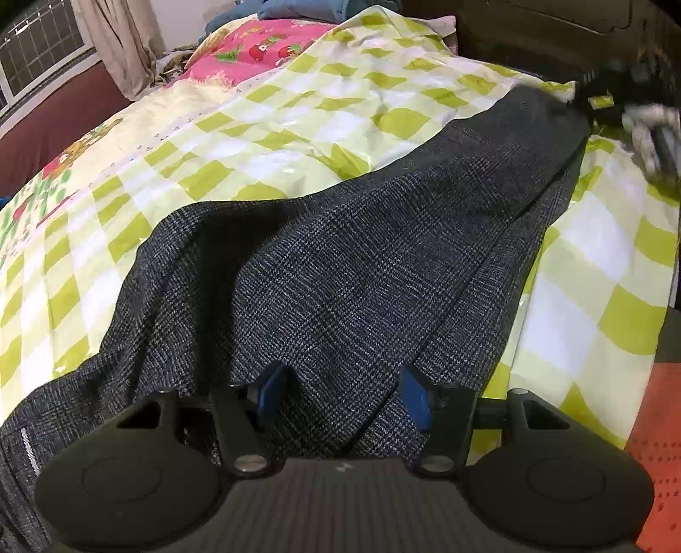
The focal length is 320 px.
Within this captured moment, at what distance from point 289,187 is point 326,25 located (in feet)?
1.942

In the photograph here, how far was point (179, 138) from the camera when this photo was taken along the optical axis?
44.8 cm

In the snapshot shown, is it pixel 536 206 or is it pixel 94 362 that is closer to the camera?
pixel 94 362

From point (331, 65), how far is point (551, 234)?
0.501 m

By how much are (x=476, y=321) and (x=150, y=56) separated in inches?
88.88

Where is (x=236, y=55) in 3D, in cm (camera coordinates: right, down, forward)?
(-26.4, -61.3, 60.6)

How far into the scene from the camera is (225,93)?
1.777 feet

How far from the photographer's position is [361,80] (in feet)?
1.359

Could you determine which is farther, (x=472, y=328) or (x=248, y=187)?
(x=248, y=187)

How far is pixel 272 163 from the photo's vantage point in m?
0.300

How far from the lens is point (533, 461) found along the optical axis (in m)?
0.054

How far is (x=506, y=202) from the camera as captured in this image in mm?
206

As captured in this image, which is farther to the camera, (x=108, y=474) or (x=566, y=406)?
(x=566, y=406)

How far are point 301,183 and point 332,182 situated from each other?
1.12 inches

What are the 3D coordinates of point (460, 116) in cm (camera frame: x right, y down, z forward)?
(15.0, -22.2, 32.8)

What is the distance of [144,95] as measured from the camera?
1.335 m

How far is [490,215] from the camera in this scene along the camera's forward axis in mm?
205

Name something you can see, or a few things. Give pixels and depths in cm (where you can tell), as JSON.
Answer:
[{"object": "checked bedsheet", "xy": [298, 111], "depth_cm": 40.6}, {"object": "pants", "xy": [341, 264]}]
